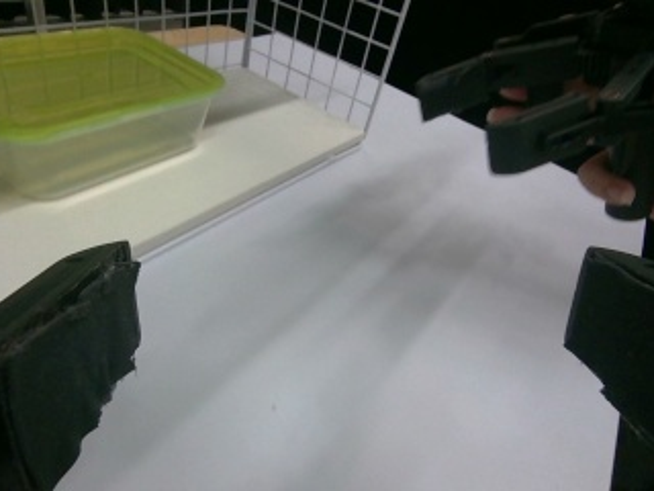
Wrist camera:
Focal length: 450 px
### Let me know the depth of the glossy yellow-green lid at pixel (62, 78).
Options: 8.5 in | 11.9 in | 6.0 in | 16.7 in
11.9 in

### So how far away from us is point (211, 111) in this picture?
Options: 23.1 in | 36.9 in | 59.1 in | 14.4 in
14.4 in

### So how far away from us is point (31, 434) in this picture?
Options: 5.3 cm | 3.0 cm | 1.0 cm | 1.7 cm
5.3 cm

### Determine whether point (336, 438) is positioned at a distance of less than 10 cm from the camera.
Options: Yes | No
No

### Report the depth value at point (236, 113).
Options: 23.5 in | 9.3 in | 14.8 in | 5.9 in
14.8 in

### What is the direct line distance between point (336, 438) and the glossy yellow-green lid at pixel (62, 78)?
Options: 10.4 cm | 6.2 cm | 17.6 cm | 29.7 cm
29.7 cm

